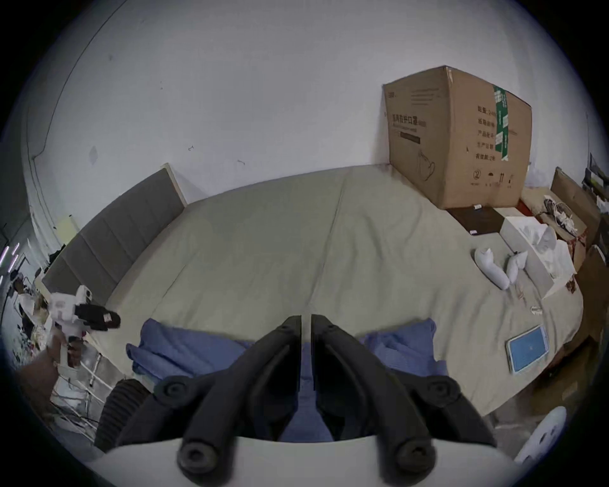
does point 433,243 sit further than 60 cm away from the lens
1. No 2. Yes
1
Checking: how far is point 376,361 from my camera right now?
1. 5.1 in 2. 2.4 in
2
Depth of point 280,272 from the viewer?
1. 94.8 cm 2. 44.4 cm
2
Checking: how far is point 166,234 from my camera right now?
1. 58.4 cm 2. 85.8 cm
2
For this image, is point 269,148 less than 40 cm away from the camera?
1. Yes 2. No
2
